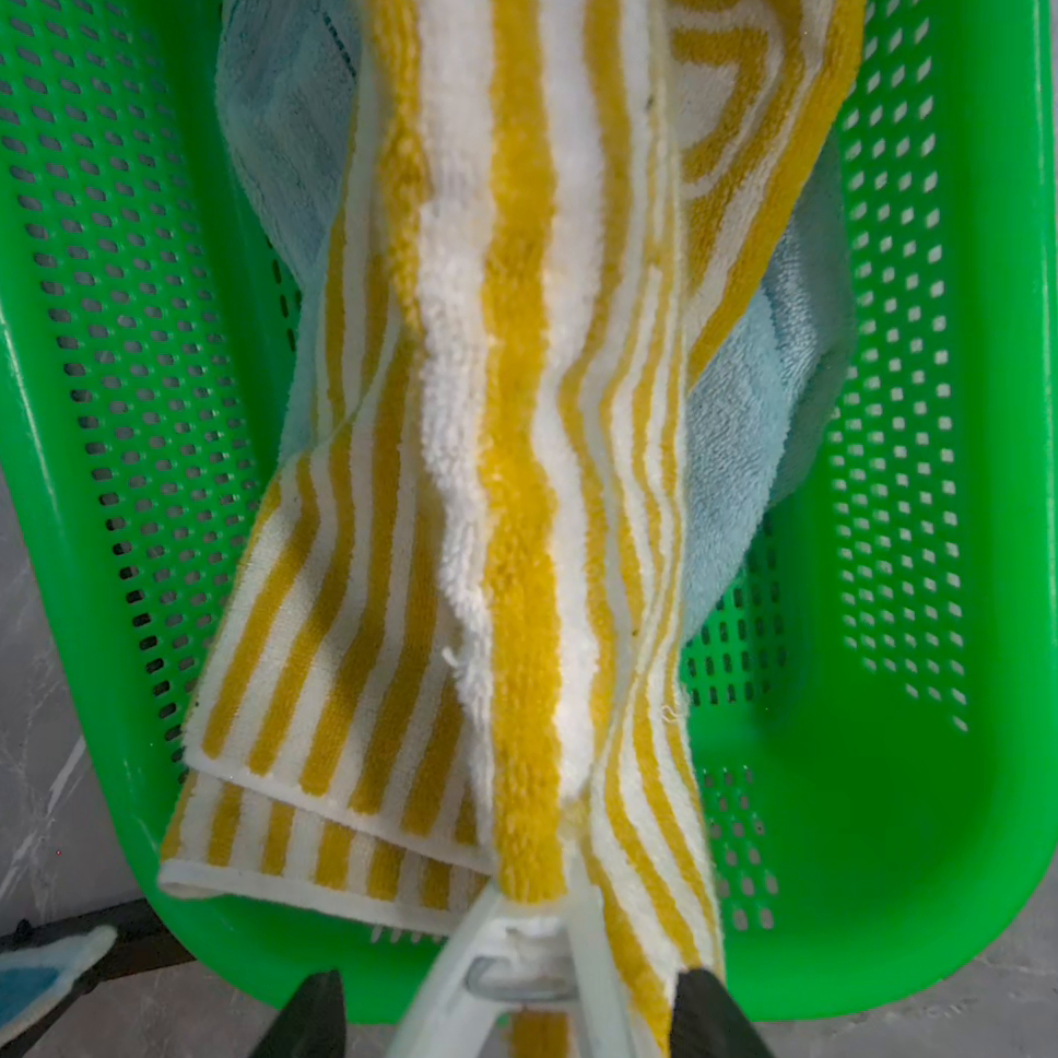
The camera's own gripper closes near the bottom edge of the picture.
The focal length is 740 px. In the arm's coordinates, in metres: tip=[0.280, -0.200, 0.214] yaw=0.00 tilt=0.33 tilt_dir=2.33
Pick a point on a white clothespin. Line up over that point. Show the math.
White clothespin: at (509, 976)
Where the gripper would land: (520, 995)
Offset right in the image: about -0.002 m
Offset up in the image: about 0.001 m
Image right, in the arm's axes = (cos(yaw), sin(yaw)) = (cos(0.00), sin(0.00)) = (1.000, 0.000)
Image up, in the arm's axes = (-sin(yaw), cos(yaw)) = (0.000, 1.000)
Move = offset right * image right + offset up * image up = -0.002 * (1.000, 0.000) + 0.001 * (0.000, 1.000) = (-0.002, 0.001) m
Goal = tip + move = (0.280, -0.200) + (-0.002, 0.001) = (0.278, -0.199) m
Distance to move = sqrt((-0.002)^2 + 0.001^2) = 0.002 m
Already lined up (within 0.02 m)? 0.002 < 0.02, so yes
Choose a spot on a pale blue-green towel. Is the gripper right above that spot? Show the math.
Pale blue-green towel: at (747, 408)
Where the gripper would land: (520, 995)
Offset right in the image: about 0.034 m
Offset up in the image: about 0.072 m
Image right, in the arm's axes = (cos(yaw), sin(yaw)) = (cos(0.00), sin(0.00)) = (1.000, 0.000)
Image up, in the arm's axes = (-sin(yaw), cos(yaw)) = (0.000, 1.000)
Move = offset right * image right + offset up * image up = 0.034 * (1.000, 0.000) + 0.072 * (0.000, 1.000) = (0.034, 0.072) m
Goal = tip + move = (0.280, -0.200) + (0.034, 0.072) = (0.314, -0.128) m
Distance to move = sqrt(0.034^2 + 0.072^2) = 0.080 m
Lined up (within 0.02 m)? 0.080 >= 0.02, so no
